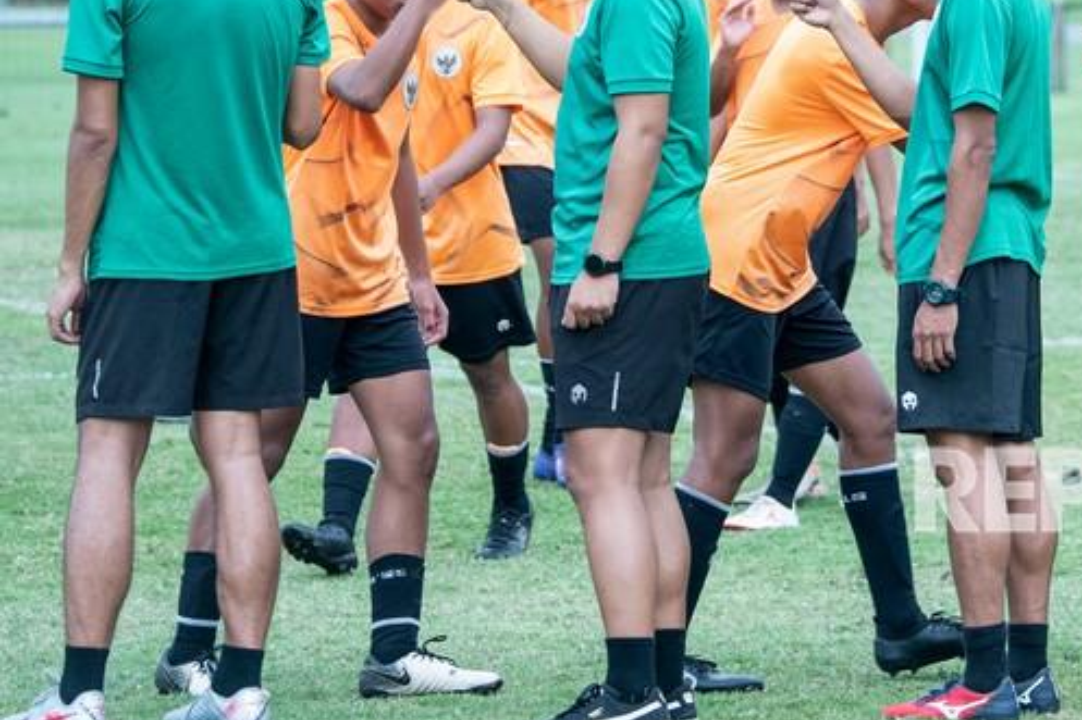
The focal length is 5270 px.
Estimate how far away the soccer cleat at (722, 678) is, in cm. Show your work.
Opposite edges: (685, 662), (765, 688)
Real size ≈ 20.4 cm
Apparent size = √((765 − 685)² + (688 − 662)²) = 84 px
Distance from the camera = focal length × real size / apparent size = 5270 × 20.4 / 84 = 1279.9 cm
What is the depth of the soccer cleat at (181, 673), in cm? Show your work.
Opposite edges: (154, 674), (212, 673)
Real size ≈ 13.8 cm
Apparent size = √((212 − 154)² + (674 − 673)²) = 58 px
Distance from the camera = focal length × real size / apparent size = 5270 × 13.8 / 58 = 1253.9 cm
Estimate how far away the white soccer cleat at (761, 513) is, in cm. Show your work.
Opposite edges: (724, 522), (799, 519)
Real size ≈ 24.0 cm
Apparent size = √((799 − 724)² + (522 − 519)²) = 75 px
Distance from the camera = focal length × real size / apparent size = 5270 × 24.0 / 75 = 1686.4 cm
